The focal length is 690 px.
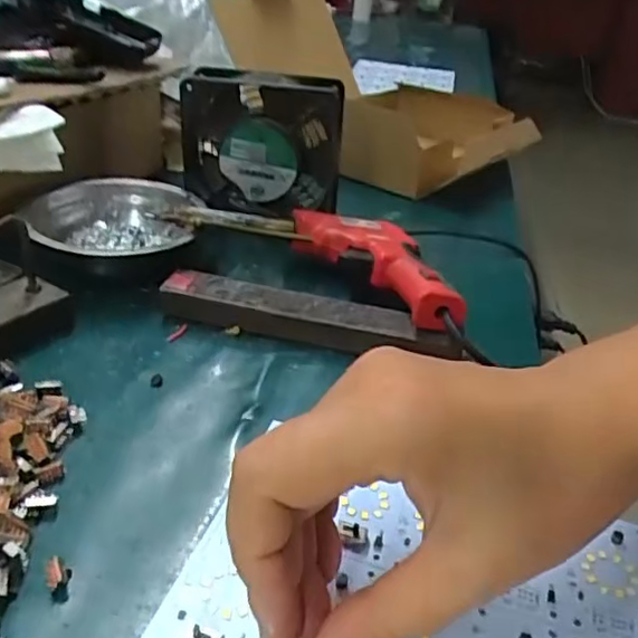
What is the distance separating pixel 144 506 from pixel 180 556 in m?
0.034

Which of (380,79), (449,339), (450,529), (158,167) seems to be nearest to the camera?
(450,529)

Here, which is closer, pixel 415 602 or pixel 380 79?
pixel 415 602

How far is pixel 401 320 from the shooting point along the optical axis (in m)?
0.419

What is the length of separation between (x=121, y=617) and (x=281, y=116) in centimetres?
36.6

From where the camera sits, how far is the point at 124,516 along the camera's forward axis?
0.302 m

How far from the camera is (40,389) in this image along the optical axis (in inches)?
14.16

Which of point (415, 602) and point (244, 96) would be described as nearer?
point (415, 602)

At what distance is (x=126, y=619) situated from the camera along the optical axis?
25.8 cm

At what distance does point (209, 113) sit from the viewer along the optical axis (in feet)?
1.882

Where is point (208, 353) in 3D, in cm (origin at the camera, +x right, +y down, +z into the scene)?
(-6.6, 2.1, 41.3)

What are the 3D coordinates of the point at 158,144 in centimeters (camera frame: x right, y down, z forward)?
(-14.8, -16.1, 63.4)

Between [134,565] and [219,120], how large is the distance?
15.57 inches

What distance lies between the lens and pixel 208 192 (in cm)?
55.0

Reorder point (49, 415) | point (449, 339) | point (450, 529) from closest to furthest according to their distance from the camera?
point (450, 529), point (49, 415), point (449, 339)

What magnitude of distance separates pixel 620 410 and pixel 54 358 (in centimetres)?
30.5

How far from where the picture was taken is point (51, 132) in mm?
470

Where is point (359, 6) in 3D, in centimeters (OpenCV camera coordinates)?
(8.9, -69.5, 152.9)

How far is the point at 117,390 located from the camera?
372mm

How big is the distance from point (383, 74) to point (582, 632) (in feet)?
3.255

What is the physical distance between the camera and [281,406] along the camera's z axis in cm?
36.7

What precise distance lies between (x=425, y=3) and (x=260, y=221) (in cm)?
122.9

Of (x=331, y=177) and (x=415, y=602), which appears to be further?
(x=331, y=177)
